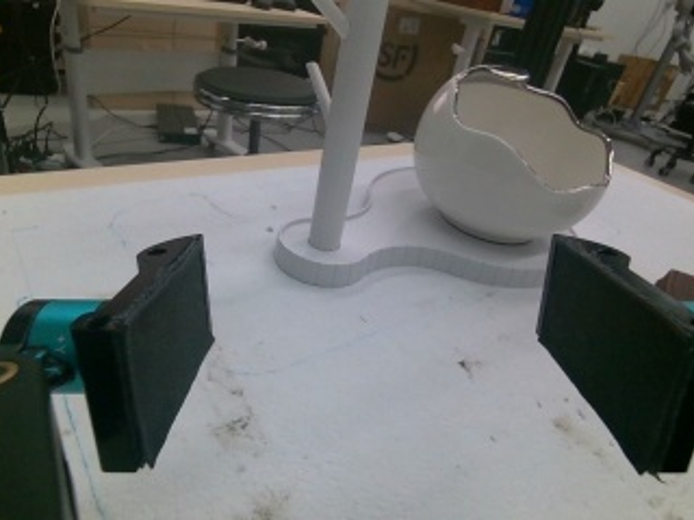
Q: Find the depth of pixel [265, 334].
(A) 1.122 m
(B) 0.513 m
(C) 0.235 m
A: (C) 0.235 m
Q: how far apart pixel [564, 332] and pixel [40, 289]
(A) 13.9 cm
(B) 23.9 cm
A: (B) 23.9 cm
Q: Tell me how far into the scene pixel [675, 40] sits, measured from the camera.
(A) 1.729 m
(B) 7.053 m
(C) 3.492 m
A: (C) 3.492 m
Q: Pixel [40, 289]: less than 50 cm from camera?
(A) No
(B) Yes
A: (B) Yes
